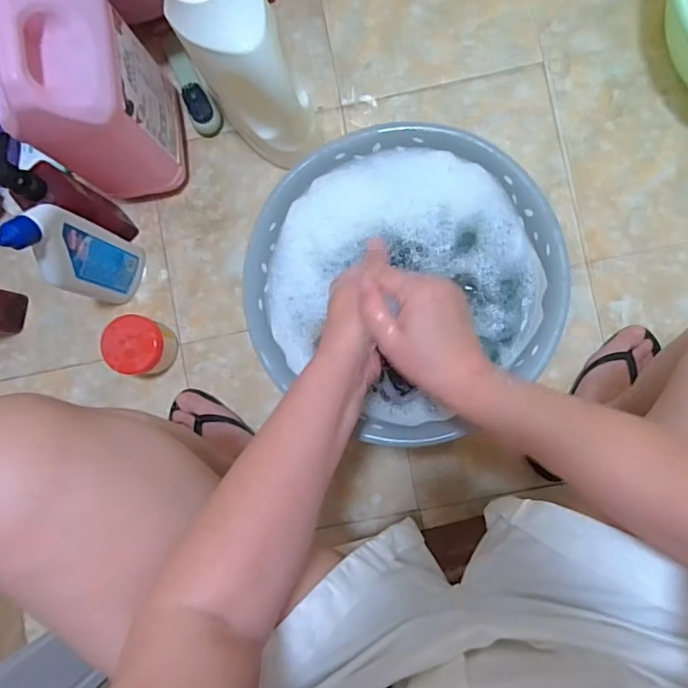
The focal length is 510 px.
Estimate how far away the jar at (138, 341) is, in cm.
63.3
